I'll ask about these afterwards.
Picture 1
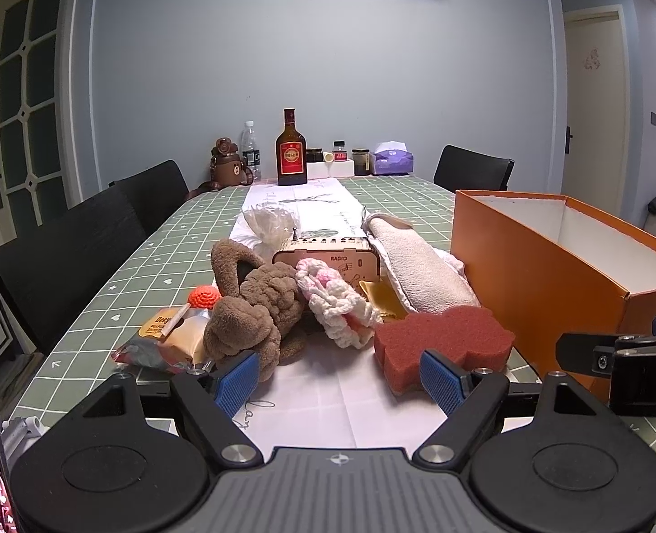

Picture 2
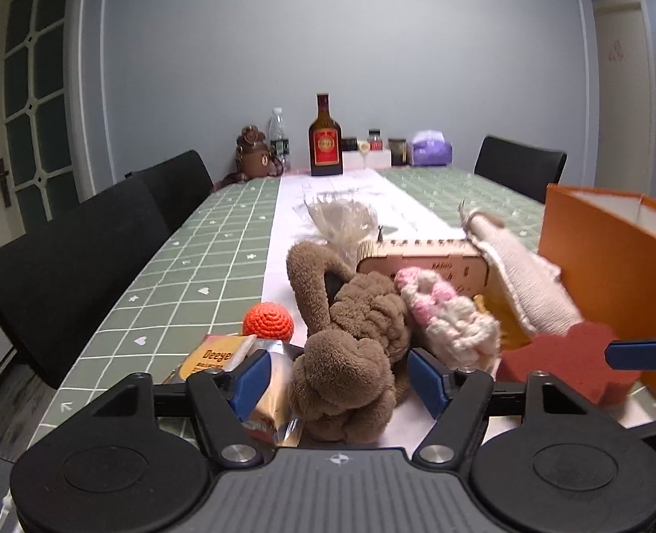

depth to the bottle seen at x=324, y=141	953 mm.
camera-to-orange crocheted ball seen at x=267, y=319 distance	253 mm.
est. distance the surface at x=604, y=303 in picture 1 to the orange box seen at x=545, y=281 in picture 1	73 mm.
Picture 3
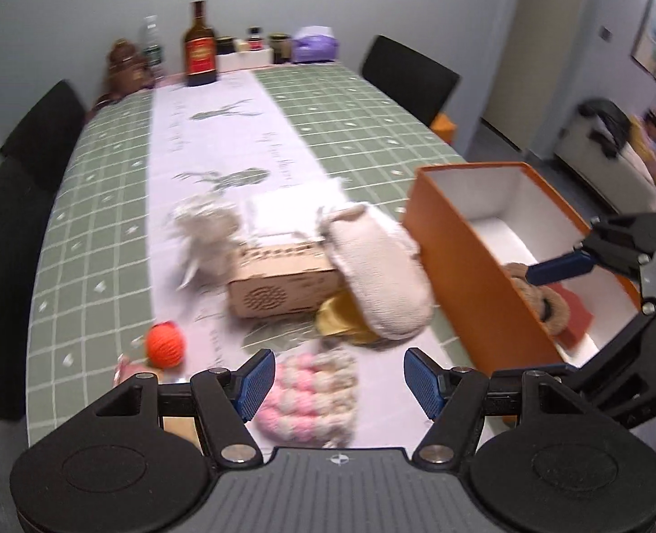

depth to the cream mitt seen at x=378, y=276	331 mm.
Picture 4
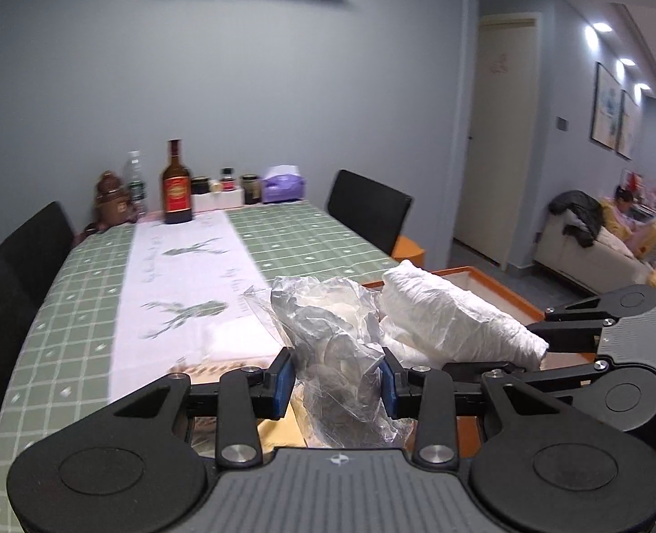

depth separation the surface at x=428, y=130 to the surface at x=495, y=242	1150 mm.
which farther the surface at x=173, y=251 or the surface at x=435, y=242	The surface at x=435, y=242.
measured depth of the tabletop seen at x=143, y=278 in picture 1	478 mm.
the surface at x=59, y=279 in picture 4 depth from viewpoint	605 mm.
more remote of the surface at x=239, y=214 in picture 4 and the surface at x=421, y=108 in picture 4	The surface at x=421, y=108 in picture 4.
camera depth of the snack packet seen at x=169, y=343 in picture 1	261 mm.
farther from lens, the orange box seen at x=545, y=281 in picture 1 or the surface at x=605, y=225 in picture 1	The surface at x=605, y=225 in picture 1.
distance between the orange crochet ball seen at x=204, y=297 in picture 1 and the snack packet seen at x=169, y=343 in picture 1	79 mm.
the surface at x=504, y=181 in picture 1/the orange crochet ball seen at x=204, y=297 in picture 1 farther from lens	The surface at x=504, y=181 in picture 1.
